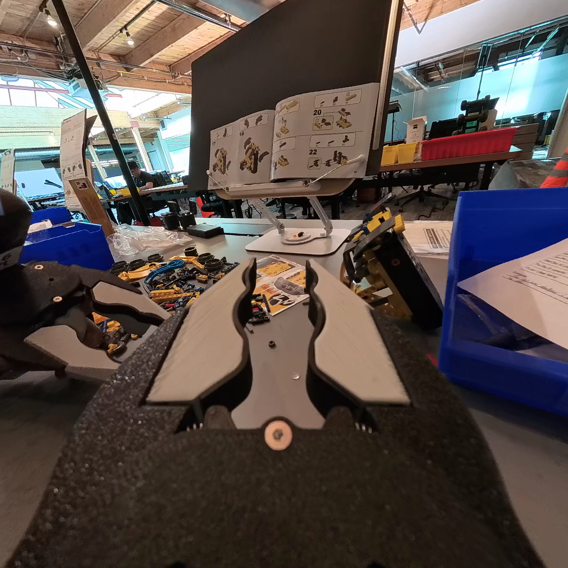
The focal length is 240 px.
Prompt: Is pixel (563,161) located more distant from the camera compared to the instruction booklet @ (292,138)? True or false?
Response: True

Prompt: Tell me the distance from the camera to the sticker sheet @ (282,285). (Unit: meters)
Response: Roughly 0.392 meters

Prompt: How much distance separates the camera from pixel (137,377) in meters?
Response: Roughly 0.068 meters

Prompt: Report the point-to-point distance between the instruction booklet @ (292,138) and pixel (243,283). (Unit: meters)
Response: Roughly 0.376 meters

